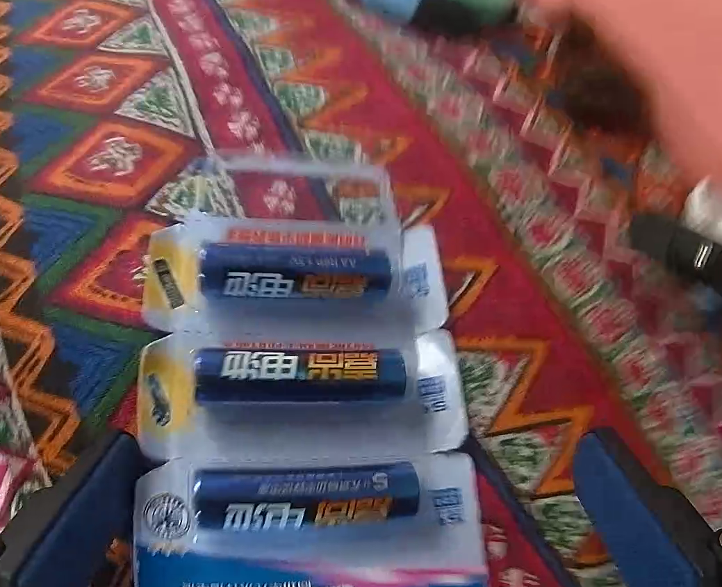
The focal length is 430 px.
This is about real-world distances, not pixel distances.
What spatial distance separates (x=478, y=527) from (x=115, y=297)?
0.381 feet

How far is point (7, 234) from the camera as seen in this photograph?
10.2 cm

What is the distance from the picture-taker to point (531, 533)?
0.104m

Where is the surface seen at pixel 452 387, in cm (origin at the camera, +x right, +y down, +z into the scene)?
(2.6, 2.7, 11.8)

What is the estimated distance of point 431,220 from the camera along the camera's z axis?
145mm

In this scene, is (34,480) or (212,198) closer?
(34,480)

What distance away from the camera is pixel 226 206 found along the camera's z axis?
0.416 ft

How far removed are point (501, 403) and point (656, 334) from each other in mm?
89

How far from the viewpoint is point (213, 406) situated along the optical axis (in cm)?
10.0

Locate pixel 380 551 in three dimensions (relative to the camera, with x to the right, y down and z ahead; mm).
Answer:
(5, 64, 93)

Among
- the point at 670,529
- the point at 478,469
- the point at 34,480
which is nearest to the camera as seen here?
the point at 670,529

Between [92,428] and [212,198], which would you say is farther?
[212,198]

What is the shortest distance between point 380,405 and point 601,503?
0.201ft

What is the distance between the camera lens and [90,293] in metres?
0.104

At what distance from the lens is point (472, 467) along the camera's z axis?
0.359ft

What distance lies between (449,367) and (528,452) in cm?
3.6

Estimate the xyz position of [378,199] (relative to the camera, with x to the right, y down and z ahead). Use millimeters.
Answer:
(6, -32, 143)

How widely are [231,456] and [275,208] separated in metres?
0.075

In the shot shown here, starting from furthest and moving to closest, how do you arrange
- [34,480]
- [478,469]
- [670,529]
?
1. [478,469]
2. [34,480]
3. [670,529]

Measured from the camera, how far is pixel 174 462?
0.299ft

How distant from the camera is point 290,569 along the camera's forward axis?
0.086 m

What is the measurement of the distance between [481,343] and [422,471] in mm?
43
